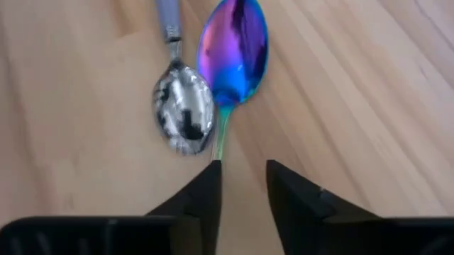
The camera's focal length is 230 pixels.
In the pointing direction, the distance still to close between the jaws and the lavender handle is 74 millimeters.
Right now, the silver-bowled spoon @ (183, 105) is 52 millimeters from the gripper tips.
With respect to the fingers, the lavender handle is located on the left.
The gripper-frame vertical offset from the gripper line to the lavender handle comes out to 76 millimeters up.
The iridescent spoon @ (232, 54) lies roughly 68 millimeters from the fingertips.
